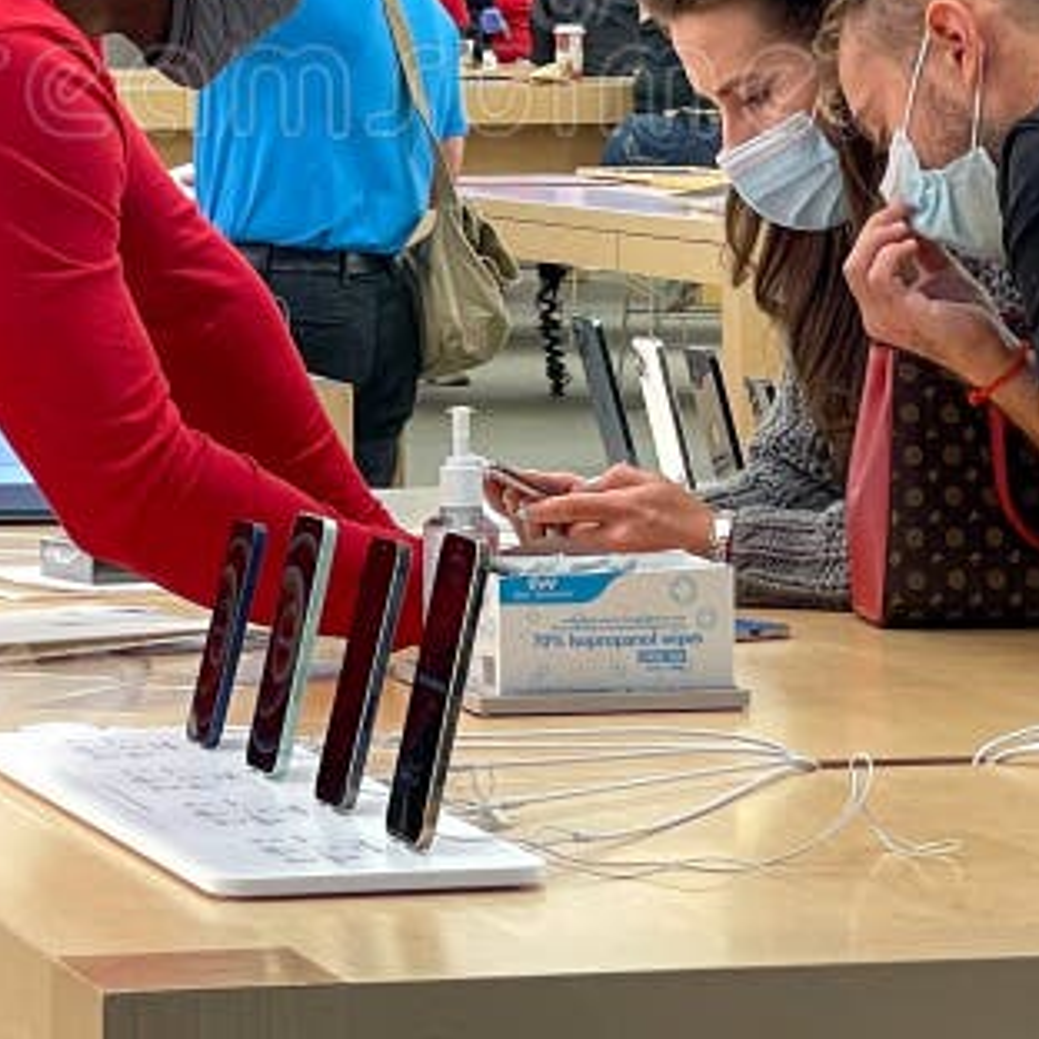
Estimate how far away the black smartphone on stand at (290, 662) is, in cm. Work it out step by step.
Opposite edges: (317, 517), (264, 773)
True size ≈ 13.7 cm
Size in pixels = √((317 - 264)² + (773 - 517)²) = 261 px
Focal length ≈ 3770 px
Depth = focal length · true size / size in pixels = 3770 · 13.7 / 261 = 197.9 cm
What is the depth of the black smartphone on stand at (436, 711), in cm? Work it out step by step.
Opposite edges: (468, 536), (406, 846)
True size ≈ 15.0 cm
Size in pixels = √((468 - 406)² + (846 - 536)²) = 316 px
Depth = focal length · true size / size in pixels = 3770 · 15.0 / 316 = 179.0 cm
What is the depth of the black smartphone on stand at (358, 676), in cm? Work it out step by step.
Opposite edges: (394, 541), (330, 808)
True size ≈ 13.6 cm
Size in pixels = √((394 - 330)² + (808 - 541)²) = 275 px
Depth = focal length · true size / size in pixels = 3770 · 13.6 / 275 = 186.4 cm
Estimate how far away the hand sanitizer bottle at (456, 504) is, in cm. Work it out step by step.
Opposite edges: (470, 408), (427, 604)
True size ≈ 13.2 cm
Size in pixels = √((470 - 427)² + (604 - 408)²) = 201 px
Depth = focal length · true size / size in pixels = 3770 · 13.2 / 201 = 247.6 cm
